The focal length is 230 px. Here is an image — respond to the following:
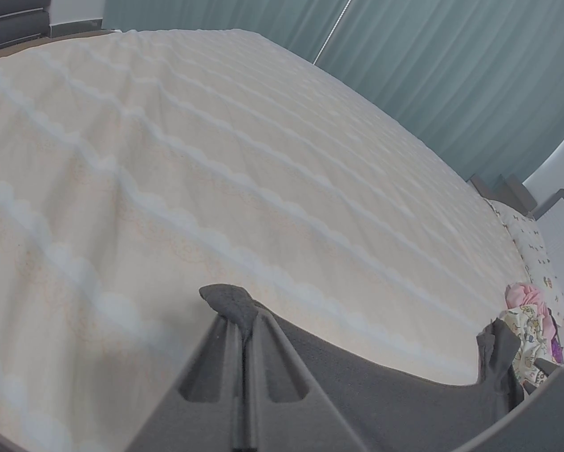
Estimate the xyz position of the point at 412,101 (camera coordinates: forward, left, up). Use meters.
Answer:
(1.153, -0.786, 0.683)

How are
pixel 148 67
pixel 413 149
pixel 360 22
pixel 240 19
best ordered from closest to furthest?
pixel 148 67, pixel 413 149, pixel 360 22, pixel 240 19

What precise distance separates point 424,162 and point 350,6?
0.919 metres

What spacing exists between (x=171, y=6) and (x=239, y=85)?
1425mm

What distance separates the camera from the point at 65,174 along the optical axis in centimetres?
12.5

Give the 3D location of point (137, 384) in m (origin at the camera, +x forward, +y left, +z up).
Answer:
(0.096, 0.071, -0.087)

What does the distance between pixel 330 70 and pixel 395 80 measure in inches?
14.71

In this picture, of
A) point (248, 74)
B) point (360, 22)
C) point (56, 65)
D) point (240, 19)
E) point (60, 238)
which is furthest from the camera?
point (240, 19)

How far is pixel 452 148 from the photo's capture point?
1294 millimetres

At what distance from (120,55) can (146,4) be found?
5.076ft

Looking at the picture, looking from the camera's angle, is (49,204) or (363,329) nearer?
(49,204)

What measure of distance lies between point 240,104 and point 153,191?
224mm

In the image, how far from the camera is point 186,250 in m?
0.152

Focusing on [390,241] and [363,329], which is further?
[390,241]

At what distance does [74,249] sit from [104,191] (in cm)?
5.0

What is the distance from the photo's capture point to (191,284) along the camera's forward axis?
14.2 cm

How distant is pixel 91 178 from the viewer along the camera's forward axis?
0.446 ft

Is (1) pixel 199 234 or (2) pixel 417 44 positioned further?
(2) pixel 417 44

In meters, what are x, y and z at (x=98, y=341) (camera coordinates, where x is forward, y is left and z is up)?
(0.094, 0.094, -0.066)

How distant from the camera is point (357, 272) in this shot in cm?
23.1

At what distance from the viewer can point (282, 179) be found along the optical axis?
0.254 metres

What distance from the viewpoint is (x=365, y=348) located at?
0.184 m

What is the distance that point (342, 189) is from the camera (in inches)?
12.13
